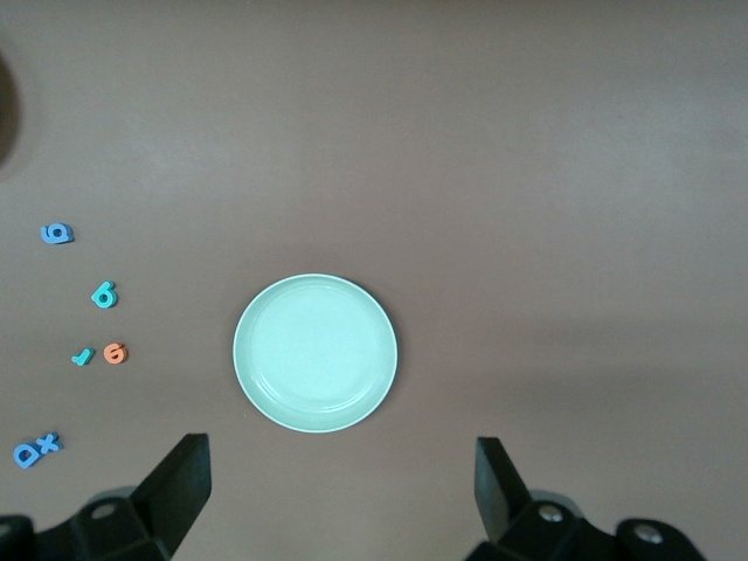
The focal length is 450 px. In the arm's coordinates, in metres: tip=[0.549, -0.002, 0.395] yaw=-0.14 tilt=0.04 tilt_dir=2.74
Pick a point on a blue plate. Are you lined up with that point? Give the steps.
Blue plate: pixel (316, 345)
Where the gripper would land: (376, 296)
Error right in the image ≈ -0.076 m
Error up in the image ≈ -0.060 m
Image right, in the arm's axes = (cos(yaw), sin(yaw)) = (cos(-0.14), sin(-0.14)) = (0.990, -0.140)
Image up, in the arm's axes = (-sin(yaw), cos(yaw)) = (0.140, 0.990)
Move = error right · image right + error up · image up = -0.076 · (0.990, -0.140) + (-0.060) · (0.140, 0.990) = (-0.084, -0.049) m
New position = tip + move = (0.549, -0.002) + (-0.084, -0.049) = (0.465, -0.051) m
Distance to move = √((-0.084)² + (-0.049)²) = 0.097 m
Lined up (within 0.02 m)? 0.097 ≥ 0.02, so no
